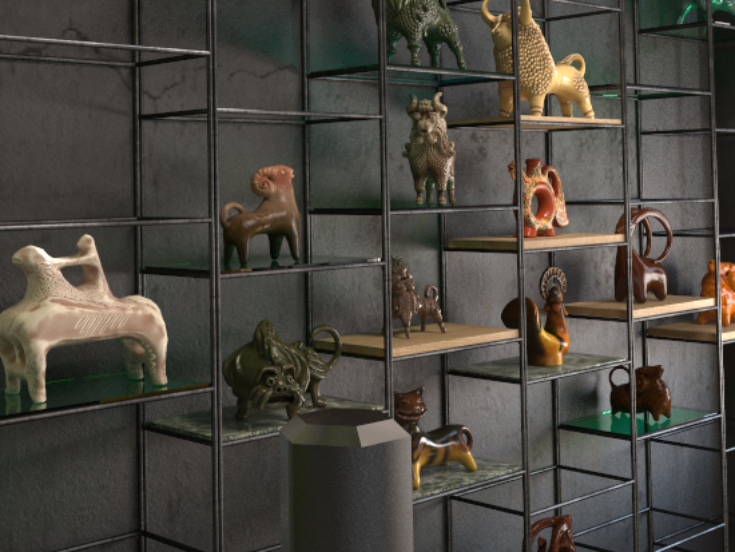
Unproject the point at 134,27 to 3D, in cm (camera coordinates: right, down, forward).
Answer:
(-51, -54, 252)

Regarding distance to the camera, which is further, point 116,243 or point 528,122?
point 528,122

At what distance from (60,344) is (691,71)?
9.03 ft

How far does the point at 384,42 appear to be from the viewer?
2.70 metres

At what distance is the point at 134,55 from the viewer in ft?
8.27

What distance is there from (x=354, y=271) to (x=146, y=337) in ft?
2.71

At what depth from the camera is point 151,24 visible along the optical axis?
2.56 metres

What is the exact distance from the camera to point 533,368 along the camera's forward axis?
330 cm

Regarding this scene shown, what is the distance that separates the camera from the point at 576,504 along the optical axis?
376 centimetres

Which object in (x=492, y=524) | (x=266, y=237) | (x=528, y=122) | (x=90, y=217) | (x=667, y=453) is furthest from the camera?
(x=667, y=453)

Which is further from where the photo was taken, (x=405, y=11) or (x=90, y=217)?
(x=405, y=11)

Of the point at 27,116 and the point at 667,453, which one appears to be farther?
the point at 667,453

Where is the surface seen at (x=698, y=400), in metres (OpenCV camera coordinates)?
(1.15, 0.42, 4.26)

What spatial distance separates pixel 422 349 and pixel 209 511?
61 cm

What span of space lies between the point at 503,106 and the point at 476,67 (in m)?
0.16

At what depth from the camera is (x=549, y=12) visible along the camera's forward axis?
3593 millimetres

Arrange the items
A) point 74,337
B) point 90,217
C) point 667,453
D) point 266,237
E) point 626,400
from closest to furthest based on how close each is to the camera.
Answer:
point 74,337
point 90,217
point 266,237
point 626,400
point 667,453

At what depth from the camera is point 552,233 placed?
11.0 feet

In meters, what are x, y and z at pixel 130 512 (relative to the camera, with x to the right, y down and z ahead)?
(-0.51, 0.50, 2.59)

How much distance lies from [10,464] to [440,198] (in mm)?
1186

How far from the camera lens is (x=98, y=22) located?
246 cm

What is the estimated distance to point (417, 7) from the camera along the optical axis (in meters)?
2.85

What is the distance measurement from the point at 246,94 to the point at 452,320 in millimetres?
937
